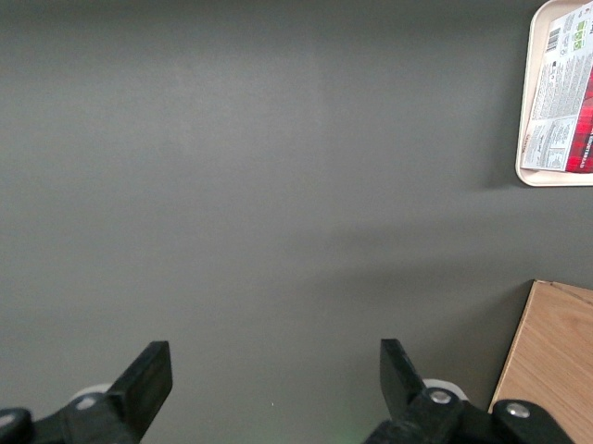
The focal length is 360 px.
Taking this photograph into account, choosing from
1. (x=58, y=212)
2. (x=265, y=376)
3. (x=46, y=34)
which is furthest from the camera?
(x=265, y=376)

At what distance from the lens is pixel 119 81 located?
1.730ft

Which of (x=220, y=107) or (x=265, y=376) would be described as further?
(x=265, y=376)

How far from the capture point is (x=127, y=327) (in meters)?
0.63

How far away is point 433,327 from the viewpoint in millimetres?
624

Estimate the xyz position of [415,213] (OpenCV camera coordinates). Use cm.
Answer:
(18.6, -2.2, 57.2)

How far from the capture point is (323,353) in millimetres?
637

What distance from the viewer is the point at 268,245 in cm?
58.9

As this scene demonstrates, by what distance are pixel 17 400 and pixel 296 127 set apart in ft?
2.34

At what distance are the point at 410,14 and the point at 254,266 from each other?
443mm

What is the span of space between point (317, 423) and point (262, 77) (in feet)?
2.02

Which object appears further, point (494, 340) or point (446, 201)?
point (494, 340)

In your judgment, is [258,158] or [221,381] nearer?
[258,158]

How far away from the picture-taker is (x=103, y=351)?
63.6 centimetres

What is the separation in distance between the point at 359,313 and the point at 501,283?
9.56 inches

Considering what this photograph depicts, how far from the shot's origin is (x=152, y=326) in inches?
24.64

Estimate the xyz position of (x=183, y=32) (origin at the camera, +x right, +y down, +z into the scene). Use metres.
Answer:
(-0.165, -0.278, 0.511)

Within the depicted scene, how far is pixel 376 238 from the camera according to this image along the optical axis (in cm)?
58.4

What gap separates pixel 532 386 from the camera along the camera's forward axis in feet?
1.84

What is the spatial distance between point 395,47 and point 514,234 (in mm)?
348

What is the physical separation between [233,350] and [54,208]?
1.237 ft

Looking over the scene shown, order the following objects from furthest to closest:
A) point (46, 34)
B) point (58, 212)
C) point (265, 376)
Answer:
1. point (265, 376)
2. point (58, 212)
3. point (46, 34)

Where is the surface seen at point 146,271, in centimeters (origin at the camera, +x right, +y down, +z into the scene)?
(-25.5, 7.5, 60.1)
